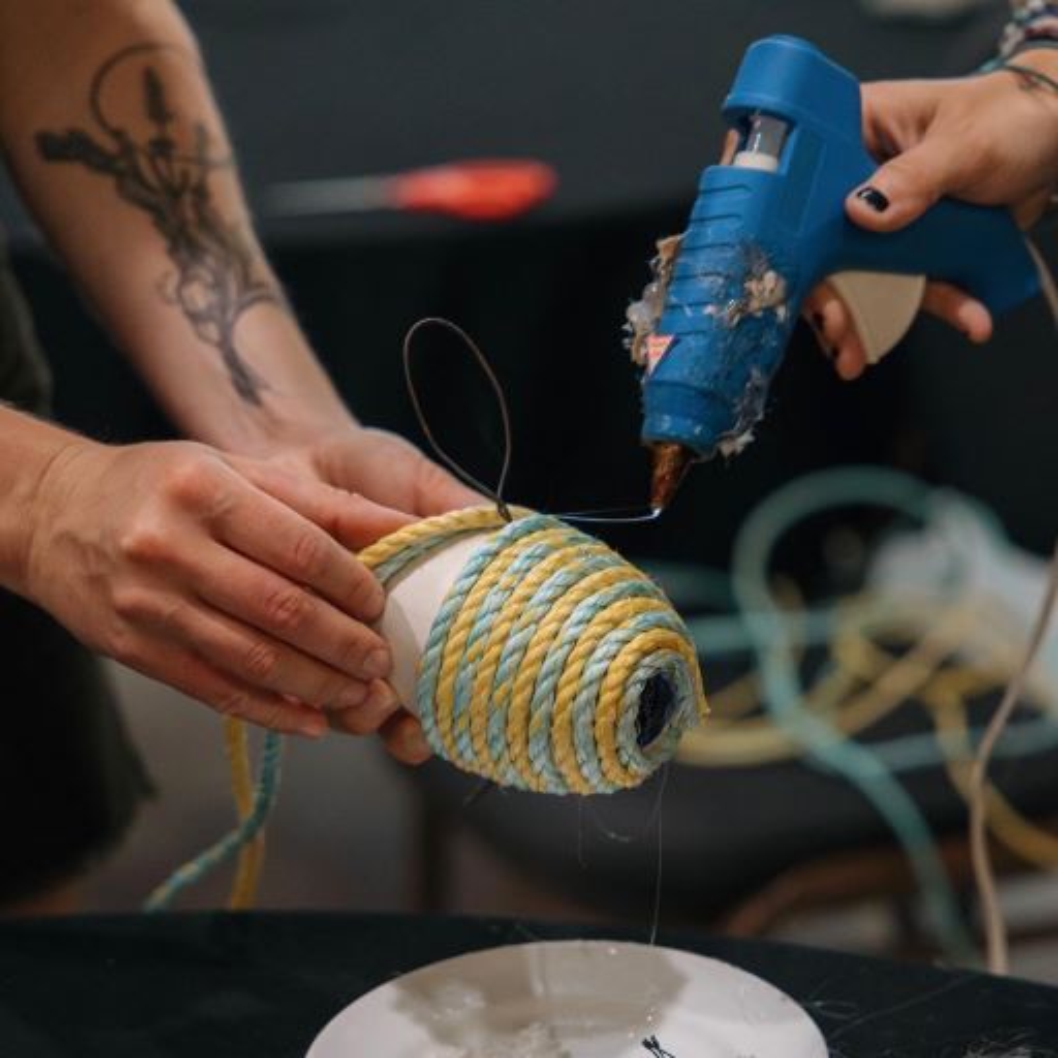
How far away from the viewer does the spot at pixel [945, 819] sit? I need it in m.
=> 1.438 metres
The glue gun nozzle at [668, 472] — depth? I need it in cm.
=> 100.0 centimetres
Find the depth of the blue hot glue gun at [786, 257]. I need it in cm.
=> 99.9 centimetres
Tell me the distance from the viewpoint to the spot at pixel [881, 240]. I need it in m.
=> 1.027 metres
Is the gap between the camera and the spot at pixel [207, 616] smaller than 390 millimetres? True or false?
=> false
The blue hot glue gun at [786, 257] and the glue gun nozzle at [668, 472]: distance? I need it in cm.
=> 8.0 centimetres
